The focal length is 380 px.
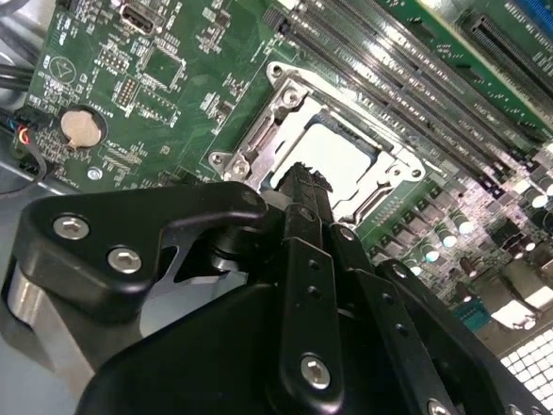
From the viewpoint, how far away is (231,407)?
0.188ft

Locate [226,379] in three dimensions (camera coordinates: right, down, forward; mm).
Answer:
(-8, 29, 62)

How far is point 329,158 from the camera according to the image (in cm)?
19.3

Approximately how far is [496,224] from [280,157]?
0.138 metres

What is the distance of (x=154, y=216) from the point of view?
84 mm

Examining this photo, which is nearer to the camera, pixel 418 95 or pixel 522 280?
pixel 418 95

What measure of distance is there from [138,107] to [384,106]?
0.123 meters

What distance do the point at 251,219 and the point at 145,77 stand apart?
0.372 feet

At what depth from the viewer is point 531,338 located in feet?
0.730

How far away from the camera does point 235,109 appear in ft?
0.619

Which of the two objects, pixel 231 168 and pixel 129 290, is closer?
pixel 129 290

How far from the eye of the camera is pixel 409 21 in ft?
0.507

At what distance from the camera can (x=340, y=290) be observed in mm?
103

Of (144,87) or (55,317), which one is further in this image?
(144,87)

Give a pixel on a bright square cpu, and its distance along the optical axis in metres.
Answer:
[340,158], 0.193 metres

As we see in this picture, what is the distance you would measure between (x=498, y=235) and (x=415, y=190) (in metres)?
0.063

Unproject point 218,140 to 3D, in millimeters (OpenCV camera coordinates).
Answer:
(-31, -35, 197)

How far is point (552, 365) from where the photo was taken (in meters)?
0.208
